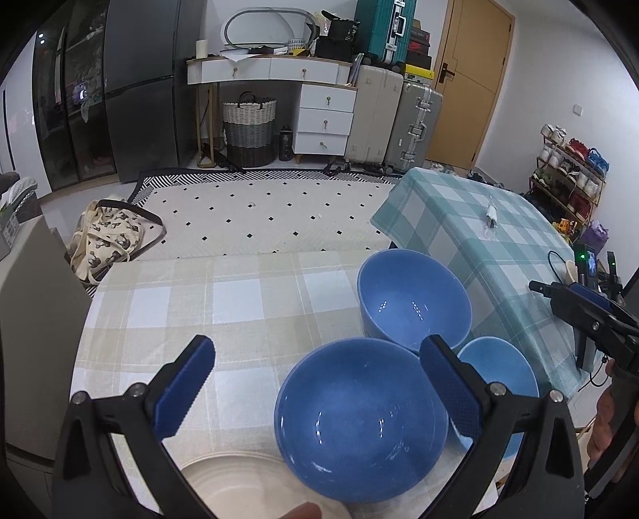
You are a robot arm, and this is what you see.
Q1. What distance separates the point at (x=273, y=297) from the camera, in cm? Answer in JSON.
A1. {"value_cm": 36.9}

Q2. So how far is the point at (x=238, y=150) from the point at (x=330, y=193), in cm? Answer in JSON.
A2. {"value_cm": 66.0}

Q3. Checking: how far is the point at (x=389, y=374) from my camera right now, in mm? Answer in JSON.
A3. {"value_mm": 245}

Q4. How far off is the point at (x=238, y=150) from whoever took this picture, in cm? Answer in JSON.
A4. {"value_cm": 138.3}

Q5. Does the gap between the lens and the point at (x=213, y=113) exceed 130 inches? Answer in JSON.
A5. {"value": false}

